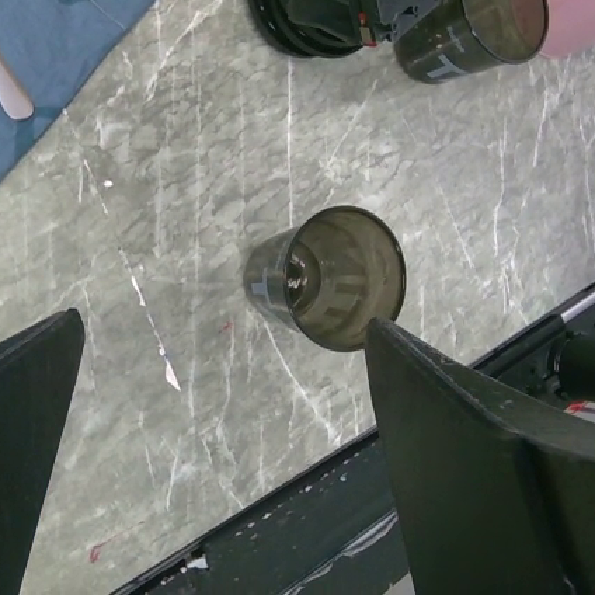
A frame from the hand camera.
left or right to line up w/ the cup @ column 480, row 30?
right
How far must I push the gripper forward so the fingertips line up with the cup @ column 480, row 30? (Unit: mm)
~301 millimeters
